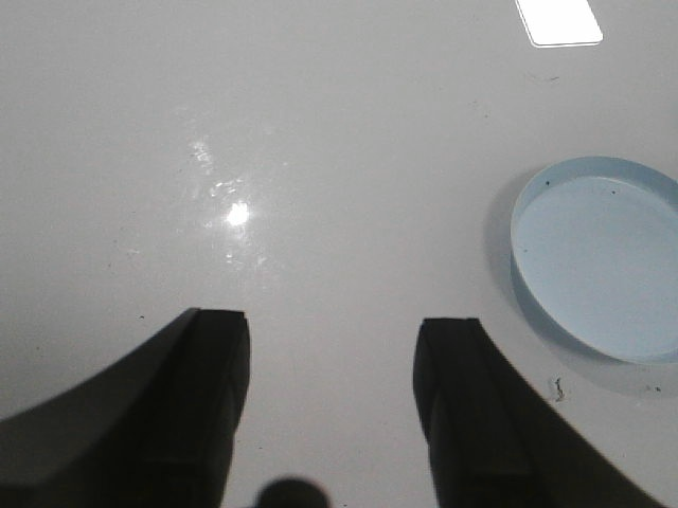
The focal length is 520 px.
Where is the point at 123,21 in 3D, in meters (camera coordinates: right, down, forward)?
(-0.221, -0.213, 0.535)

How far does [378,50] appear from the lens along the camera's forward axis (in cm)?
53.6

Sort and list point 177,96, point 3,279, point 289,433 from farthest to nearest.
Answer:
1. point 177,96
2. point 3,279
3. point 289,433

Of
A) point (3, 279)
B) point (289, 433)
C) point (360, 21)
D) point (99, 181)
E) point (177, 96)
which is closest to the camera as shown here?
point (289, 433)

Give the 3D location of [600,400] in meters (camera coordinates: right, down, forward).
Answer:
(0.189, 0.124, 0.380)

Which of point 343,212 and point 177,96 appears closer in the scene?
point 343,212

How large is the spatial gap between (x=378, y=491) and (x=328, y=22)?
444 millimetres

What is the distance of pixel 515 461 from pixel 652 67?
59.2 cm

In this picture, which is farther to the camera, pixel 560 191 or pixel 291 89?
pixel 291 89

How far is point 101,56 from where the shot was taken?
1.677ft

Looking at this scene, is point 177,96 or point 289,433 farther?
point 177,96

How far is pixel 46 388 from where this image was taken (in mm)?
363

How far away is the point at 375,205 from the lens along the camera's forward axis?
0.45m

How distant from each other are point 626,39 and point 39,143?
593 millimetres

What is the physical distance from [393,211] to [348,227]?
0.04 metres

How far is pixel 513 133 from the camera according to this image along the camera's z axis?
0.49 metres

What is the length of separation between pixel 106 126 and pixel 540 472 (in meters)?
0.48

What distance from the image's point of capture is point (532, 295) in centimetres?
40.2

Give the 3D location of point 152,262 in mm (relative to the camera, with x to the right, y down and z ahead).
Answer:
(-148, 26, 412)

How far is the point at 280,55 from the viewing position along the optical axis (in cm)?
52.5

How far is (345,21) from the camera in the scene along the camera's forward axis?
1.815 ft

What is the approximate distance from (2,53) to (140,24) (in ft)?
0.43

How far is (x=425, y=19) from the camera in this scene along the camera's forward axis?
56.0 centimetres
